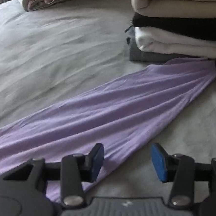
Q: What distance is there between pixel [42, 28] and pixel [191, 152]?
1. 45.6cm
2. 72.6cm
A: 1
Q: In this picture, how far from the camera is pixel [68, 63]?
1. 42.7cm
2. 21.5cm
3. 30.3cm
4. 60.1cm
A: 3
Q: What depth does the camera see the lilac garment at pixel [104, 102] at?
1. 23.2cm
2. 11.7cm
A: 1
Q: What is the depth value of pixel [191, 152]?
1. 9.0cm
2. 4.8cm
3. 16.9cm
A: 3
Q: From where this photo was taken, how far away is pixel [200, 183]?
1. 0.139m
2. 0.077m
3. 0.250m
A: 1
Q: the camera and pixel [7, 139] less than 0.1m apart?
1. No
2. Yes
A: 1
